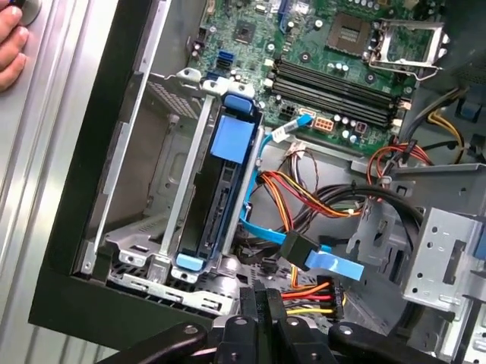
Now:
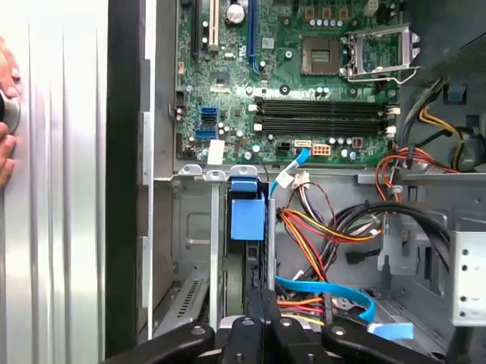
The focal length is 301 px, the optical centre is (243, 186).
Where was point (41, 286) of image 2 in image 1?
[13, 184]
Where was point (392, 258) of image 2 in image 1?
[363, 244]
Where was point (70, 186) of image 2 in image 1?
[69, 94]
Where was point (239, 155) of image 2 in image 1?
hidden
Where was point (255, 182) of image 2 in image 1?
[250, 103]
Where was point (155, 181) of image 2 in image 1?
[151, 75]
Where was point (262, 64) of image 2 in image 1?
[290, 24]
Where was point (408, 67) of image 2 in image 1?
[430, 65]
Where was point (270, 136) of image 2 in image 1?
[278, 97]
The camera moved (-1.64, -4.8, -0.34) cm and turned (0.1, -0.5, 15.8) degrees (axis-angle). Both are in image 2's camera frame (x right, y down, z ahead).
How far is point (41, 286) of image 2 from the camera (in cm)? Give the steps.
Match in image 1: (13, 184)
Lens distortion: small
Without the rotation = (13, 184) rotated by (-0.1, 0.5, -15.8) degrees = (25, 246)
Disparity in y = 246 - 286 = -40 px
Pixels from centre = 246 - 186 = 60 px
Depth = (focal length * move down - pixels from centre * move ahead) / disparity = (301 * (-4.8) - 60 * (-0.34)) / (-40) = (-1444.8 - (-20.4)) / (-40) = -1424.4 / (-40) = 35.6 cm
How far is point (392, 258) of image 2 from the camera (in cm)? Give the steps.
Match in image 1: (363, 244)
Lens distortion: small
Without the rotation = (363, 244) rotated by (-0.1, 0.5, -15.8) degrees = (377, 209)
Disparity in y = 209 - 258 = -49 px
Pixels from centre = 209 - 186 = 23 px
Depth = (focal length * move down - pixels from centre * move ahead) / disparity = (301 * (-4.8) - 23 * (-0.34)) / (-49) = (-1444.8 - (-7.82)) / (-49) = -1436.98 / (-49) = 29.3 cm
